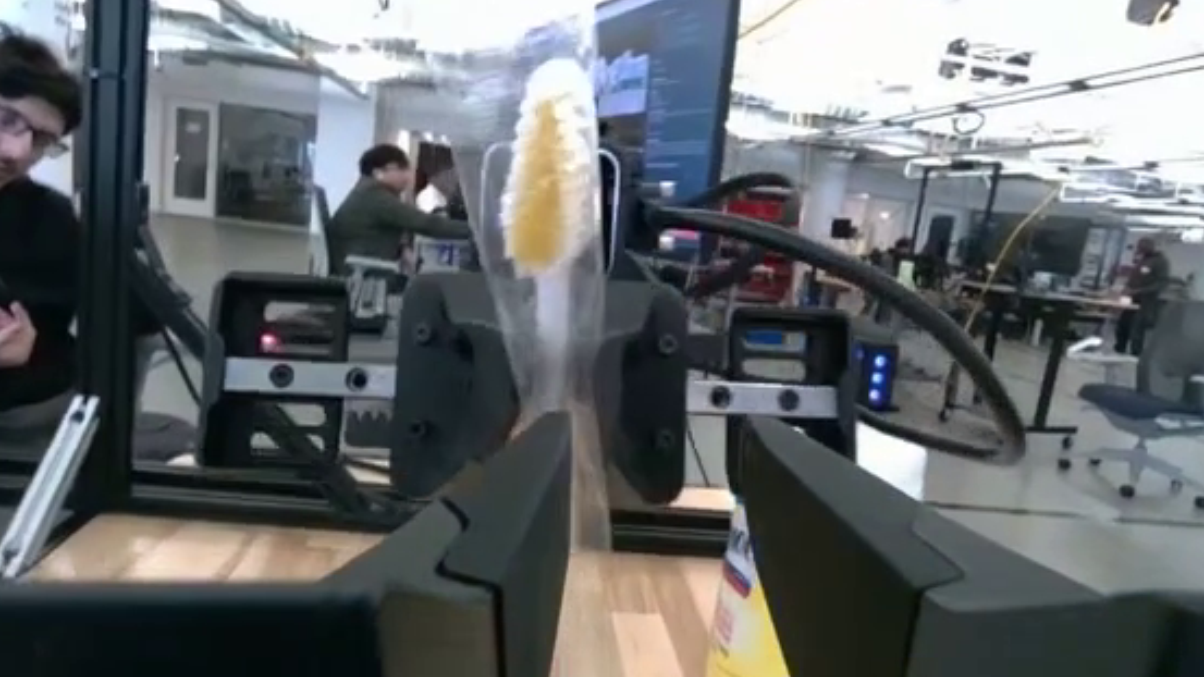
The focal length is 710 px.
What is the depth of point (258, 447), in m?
0.207
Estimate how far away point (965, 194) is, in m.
4.939
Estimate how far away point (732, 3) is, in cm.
93.8
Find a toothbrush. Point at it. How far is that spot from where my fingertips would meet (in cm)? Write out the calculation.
Where the fingertips would meet: at (659, 440), depth ≈ 10.9 cm
Toothbrush: at (549, 207), depth ≈ 10.7 cm
Ahead = object depth - fingertip depth = 10.7 - 10.9 = -0.2 cm
Right of the fingertips ≈ -1.7 cm
Down from the fingertips ≈ -3.5 cm
Distance = sqrt(ahead^2 + right^2 + down^2) = sqrt((-0.2)^2 + (-1.7)^2 + (-3.5)^2) = 3.9 cm
